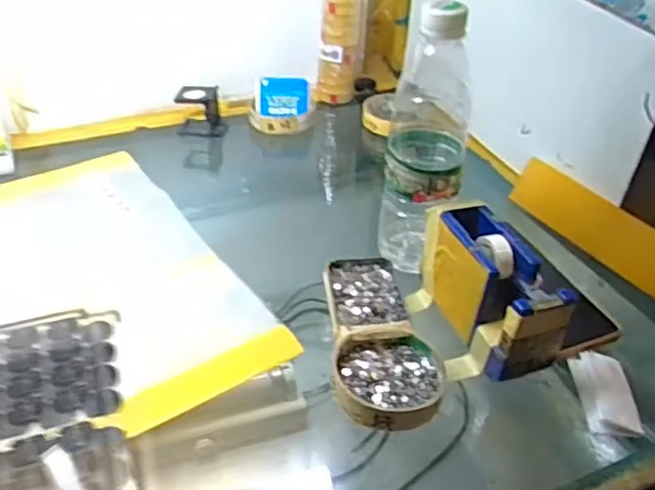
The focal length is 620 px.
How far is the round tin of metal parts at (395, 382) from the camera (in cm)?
44.6
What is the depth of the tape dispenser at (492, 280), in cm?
48.0
